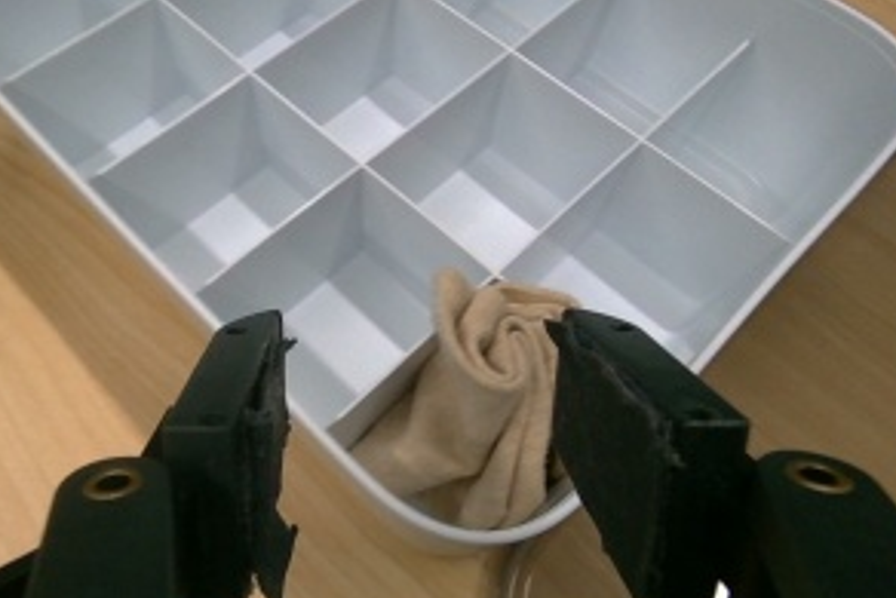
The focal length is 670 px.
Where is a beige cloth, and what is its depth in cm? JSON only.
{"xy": [489, 394], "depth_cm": 17.7}
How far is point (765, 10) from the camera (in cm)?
25.1
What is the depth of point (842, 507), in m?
0.060
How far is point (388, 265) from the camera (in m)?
0.271
